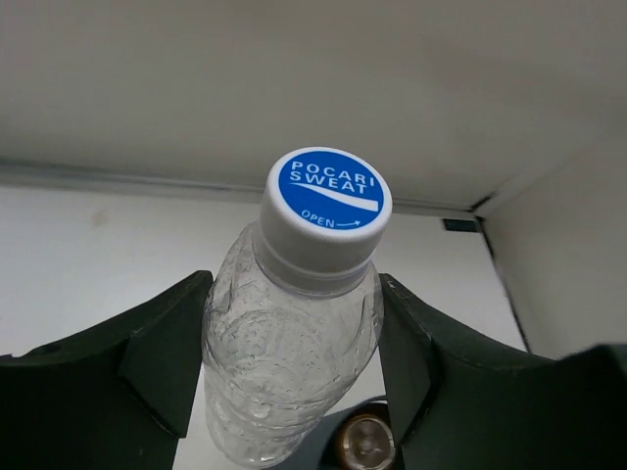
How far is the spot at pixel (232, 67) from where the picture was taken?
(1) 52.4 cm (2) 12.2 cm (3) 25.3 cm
1
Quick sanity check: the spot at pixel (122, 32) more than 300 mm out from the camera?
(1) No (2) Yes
2
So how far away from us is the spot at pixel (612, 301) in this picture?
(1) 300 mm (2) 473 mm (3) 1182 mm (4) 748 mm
4
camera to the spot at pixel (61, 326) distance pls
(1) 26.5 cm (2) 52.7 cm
2
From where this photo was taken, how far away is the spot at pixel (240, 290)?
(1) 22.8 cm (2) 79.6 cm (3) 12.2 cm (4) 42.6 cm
3
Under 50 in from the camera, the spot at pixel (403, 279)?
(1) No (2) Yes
2
